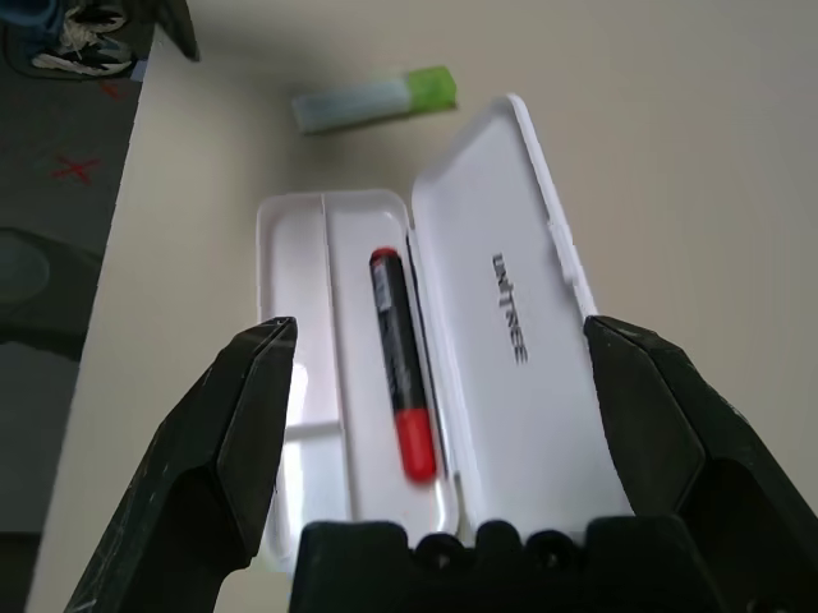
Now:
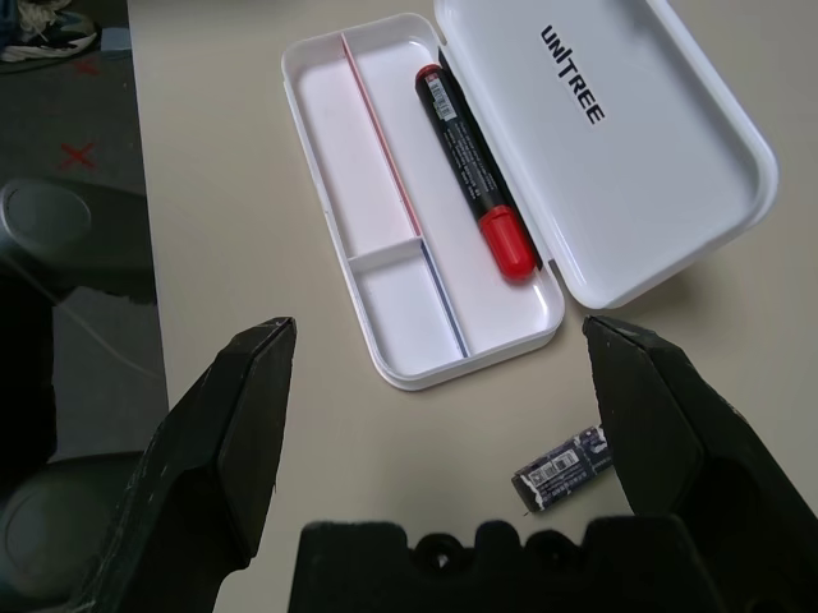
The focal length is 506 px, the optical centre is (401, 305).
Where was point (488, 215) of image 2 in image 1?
[405, 413]
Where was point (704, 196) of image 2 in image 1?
[591, 478]
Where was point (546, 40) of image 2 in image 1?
[495, 266]
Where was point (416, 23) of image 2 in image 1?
[393, 200]
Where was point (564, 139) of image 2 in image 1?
[492, 364]
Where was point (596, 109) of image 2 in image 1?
[522, 349]
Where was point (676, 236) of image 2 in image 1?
[563, 504]
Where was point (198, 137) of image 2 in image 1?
[161, 260]
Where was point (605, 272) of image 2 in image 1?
[500, 505]
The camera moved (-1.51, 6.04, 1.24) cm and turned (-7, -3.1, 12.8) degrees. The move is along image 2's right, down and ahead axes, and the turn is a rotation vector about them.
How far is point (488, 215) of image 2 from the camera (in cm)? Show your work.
Match in image 1: (405, 413)
Lens distortion: small
Corrected for the turn = (405, 413) rotated by (7, 3.1, -12.8) degrees = (449, 344)
Shift in y = 344 − 215 = 129 px
Pixels from centre = 344 − 305 = 39 px
Depth = (focal length × move down − pixels from centre × move ahead) ÷ shift = (506 × 6.04 − 39 × 1.24) ÷ 129 = (3056.24 − 48.36) ÷ 129 = 3007.88 ÷ 129 = 23.3 cm
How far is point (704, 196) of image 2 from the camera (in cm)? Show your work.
Match in image 1: (591, 478)
Lens distortion: small
Corrected for the turn = (591, 478) rotated by (7, 3.1, -12.8) degrees = (644, 367)
Shift in y = 367 − 196 = 171 px
Pixels from centre = 367 − 305 = 62 px
Depth = (focal length × move down − pixels from centre × move ahead) ÷ shift = (506 × 6.04 − 62 × 1.24) ÷ 171 = (3056.24 − 76.88) ÷ 171 = 2979.36 ÷ 171 = 17.4 cm
